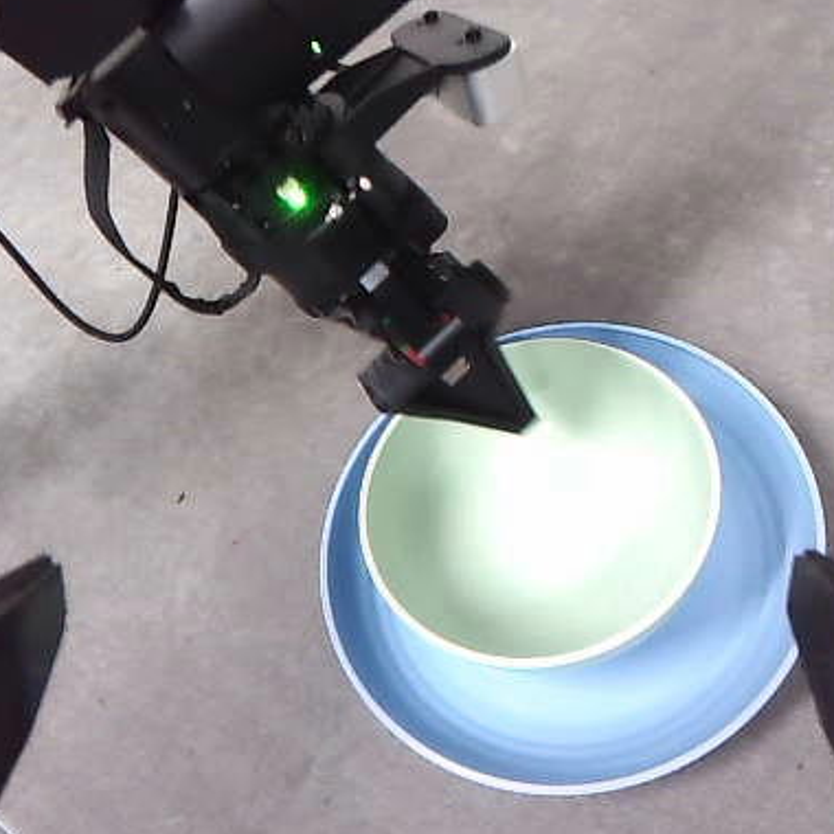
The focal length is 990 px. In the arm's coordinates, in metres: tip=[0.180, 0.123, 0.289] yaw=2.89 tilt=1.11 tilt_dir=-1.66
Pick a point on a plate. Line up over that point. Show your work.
Plate: pixel (584, 727)
Where the gripper would land: below the image
Gap right in the image ≈ -0.026 m
Gap up in the image ≈ 0.077 m
Image right, in the arm's axes = (cos(yaw), sin(yaw)) = (cos(2.89), sin(2.89)) = (-0.969, 0.249)
Image up, in the arm's axes = (-sin(yaw), cos(yaw)) = (-0.249, -0.969)
Move = gap right × image right + gap up × image up = -0.026 × (-0.969, 0.249) + 0.077 × (-0.249, -0.969) = (0.006, -0.081) m
Goal = tip + move = (0.180, 0.123) + (0.006, -0.081) = (0.186, 0.042) m
Length of the move = √(0.006² + (-0.081)²) = 0.081 m
Lined up already (within 0.02 m)? 0.081 ≥ 0.02, so no
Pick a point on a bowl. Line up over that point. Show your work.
Bowl: pixel (551, 508)
Where the gripper would land: below the image
Gap right in the image ≈ -0.029 m
Gap up in the image ≈ 0.167 m
Image right, in the arm's axes = (cos(yaw), sin(yaw)) = (cos(2.89), sin(2.89)) = (-0.969, 0.249)
Image up, in the arm's axes = (-sin(yaw), cos(yaw)) = (-0.249, -0.969)
Move = gap right × image right + gap up × image up = -0.029 × (-0.969, 0.249) + 0.167 × (-0.249, -0.969) = (-0.013, -0.169) m
Goal = tip + move = (0.180, 0.123) + (-0.013, -0.169) = (0.167, -0.046) m
Length of the move = √((-0.013)² + (-0.169)²) = 0.169 m
Lined up already (within 0.02 m)? 0.169 ≥ 0.02, so no
